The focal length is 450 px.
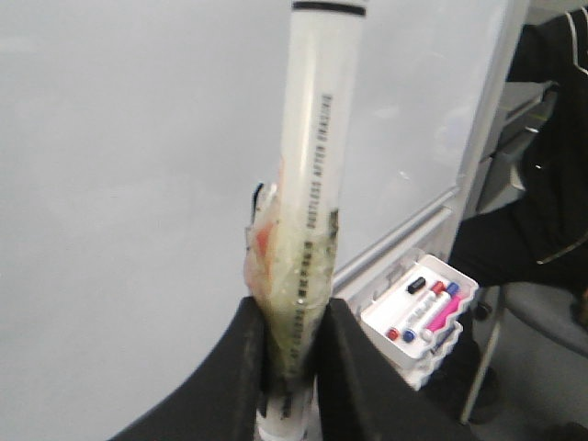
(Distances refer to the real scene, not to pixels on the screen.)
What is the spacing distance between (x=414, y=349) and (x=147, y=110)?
1.573ft

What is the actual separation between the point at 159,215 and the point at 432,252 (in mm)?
576

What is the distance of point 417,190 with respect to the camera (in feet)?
1.825

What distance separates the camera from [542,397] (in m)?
1.365

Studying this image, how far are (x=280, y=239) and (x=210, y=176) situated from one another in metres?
0.176

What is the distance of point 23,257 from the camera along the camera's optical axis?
0.197 metres

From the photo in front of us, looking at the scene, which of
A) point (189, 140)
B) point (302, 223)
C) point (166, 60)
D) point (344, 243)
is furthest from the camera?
point (344, 243)

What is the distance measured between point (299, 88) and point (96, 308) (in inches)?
7.91

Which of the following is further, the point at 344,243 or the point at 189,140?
the point at 344,243

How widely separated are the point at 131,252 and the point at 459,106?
440 mm

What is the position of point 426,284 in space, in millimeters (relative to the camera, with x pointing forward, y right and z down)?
(681, 198, 123)

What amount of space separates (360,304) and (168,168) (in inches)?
15.87

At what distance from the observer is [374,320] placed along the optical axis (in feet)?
1.981

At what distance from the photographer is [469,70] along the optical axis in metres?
0.523

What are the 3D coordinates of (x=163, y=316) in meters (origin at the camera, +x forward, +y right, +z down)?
(0.283, -0.082, 0.071)

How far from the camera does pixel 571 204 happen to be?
1004mm

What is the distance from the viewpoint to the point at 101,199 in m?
0.215

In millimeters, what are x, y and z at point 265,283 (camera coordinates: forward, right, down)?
(103, -7, 18)

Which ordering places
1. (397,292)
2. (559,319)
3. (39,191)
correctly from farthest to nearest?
1. (559,319)
2. (397,292)
3. (39,191)

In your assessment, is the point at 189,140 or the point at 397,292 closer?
the point at 189,140

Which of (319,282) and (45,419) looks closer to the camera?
(319,282)

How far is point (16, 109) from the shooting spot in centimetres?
17.1

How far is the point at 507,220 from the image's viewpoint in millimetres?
1114
